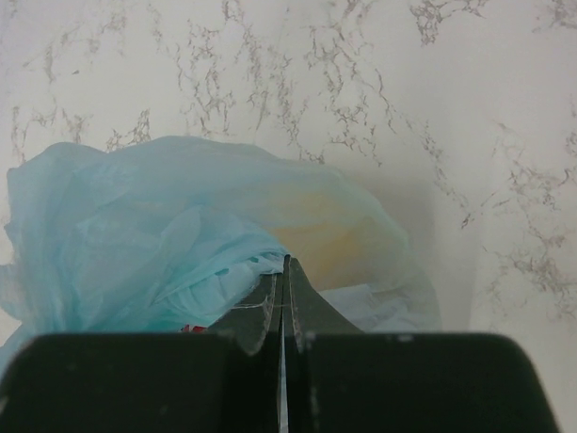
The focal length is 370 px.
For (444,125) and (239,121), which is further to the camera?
(239,121)

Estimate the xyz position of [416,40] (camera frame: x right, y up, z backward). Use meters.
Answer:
(0.120, 0.165, -0.341)

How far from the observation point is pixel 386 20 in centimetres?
35.7

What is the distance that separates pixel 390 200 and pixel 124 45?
1.310ft

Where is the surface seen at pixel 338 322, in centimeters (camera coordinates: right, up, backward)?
(1.1, -2.4, -8.3)

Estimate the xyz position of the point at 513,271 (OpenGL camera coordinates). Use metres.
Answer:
(0.168, -0.041, -0.273)

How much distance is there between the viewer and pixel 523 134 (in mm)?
293

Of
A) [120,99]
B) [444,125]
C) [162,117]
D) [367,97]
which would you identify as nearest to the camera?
[444,125]

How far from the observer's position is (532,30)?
30.8 cm

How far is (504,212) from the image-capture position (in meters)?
0.284

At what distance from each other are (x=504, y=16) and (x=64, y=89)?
20.69 inches

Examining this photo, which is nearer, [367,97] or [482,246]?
[482,246]

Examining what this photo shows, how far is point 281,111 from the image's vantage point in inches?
14.64

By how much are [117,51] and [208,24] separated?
137 mm

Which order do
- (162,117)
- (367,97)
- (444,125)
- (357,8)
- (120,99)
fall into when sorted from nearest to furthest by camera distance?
1. (444,125)
2. (367,97)
3. (357,8)
4. (162,117)
5. (120,99)

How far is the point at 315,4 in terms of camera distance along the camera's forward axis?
38.9cm

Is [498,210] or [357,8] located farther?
[357,8]

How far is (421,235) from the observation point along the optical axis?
30.1 cm

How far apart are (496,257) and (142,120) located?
39.3 centimetres

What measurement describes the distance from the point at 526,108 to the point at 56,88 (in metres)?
0.560

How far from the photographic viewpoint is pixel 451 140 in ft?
1.017

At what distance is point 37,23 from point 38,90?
0.414 feet

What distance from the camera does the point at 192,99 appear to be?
41.4 centimetres
